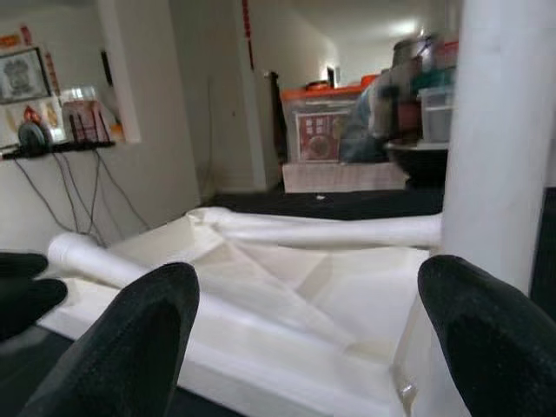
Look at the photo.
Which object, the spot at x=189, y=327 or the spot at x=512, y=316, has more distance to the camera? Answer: the spot at x=189, y=327
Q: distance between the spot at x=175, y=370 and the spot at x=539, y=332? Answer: 7.4 cm
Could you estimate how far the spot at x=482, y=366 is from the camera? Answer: 7.4 cm
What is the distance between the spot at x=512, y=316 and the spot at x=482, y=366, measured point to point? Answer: 1.5 cm
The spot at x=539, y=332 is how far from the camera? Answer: 6.3 cm
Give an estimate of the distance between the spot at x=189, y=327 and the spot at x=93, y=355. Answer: 3.1 cm
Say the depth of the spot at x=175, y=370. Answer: 8.0 cm
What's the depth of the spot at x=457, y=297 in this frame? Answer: 7.9 cm
